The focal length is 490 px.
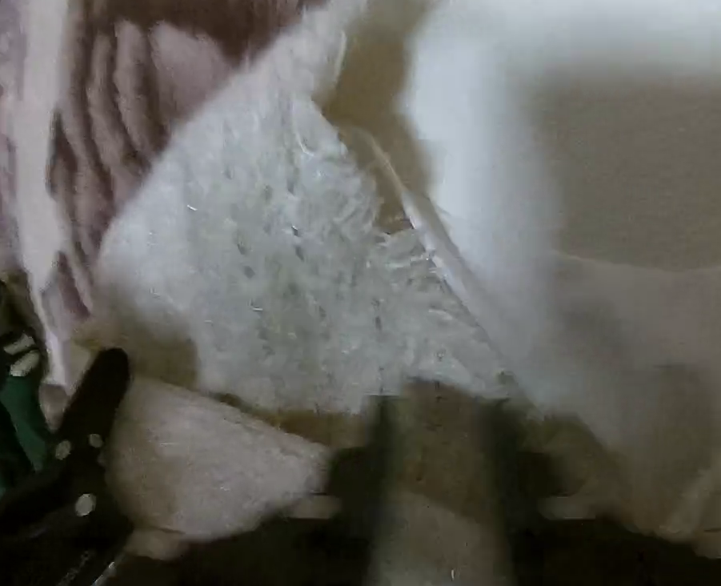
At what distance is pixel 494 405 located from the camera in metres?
0.109

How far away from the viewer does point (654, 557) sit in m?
0.061

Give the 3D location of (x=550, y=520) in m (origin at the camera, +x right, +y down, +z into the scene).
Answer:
(0.032, 0.040, 0.075)

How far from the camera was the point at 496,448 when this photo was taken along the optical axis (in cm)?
10.4

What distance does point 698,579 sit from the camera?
5.3 centimetres

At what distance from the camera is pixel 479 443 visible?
0.355ft

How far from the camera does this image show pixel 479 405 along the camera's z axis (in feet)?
0.363

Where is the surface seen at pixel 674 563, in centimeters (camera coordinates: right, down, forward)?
(4.9, 4.5, 5.9)

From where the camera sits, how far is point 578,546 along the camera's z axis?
0.224 ft

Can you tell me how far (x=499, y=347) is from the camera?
0.110 meters

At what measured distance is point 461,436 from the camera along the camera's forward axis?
0.366ft
